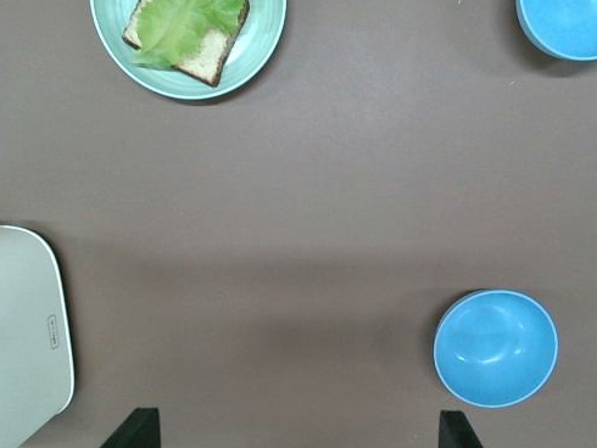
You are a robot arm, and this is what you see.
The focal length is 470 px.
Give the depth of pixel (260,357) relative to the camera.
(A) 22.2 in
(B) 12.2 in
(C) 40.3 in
(A)
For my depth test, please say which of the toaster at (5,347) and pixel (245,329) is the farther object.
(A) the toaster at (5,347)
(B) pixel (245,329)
(B)
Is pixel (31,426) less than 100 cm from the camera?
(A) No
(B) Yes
(B)
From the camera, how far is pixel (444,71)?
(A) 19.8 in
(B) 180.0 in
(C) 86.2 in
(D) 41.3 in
(A)
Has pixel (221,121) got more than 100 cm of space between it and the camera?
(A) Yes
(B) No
(B)
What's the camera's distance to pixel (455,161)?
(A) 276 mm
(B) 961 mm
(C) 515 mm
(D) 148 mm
(C)
